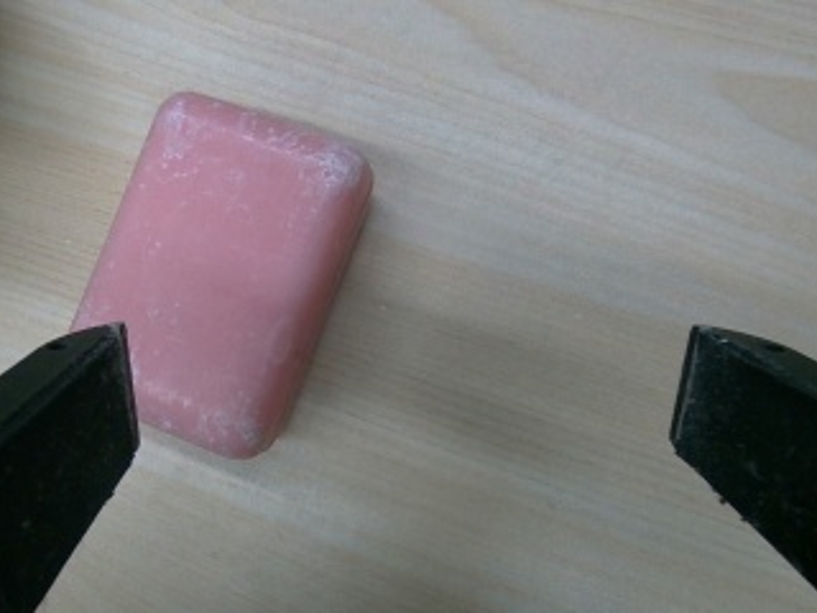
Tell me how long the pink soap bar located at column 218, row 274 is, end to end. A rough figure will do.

About 7 centimeters

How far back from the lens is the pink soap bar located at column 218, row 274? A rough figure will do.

About 12 centimeters

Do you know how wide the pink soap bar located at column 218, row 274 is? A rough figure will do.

About 5 centimeters

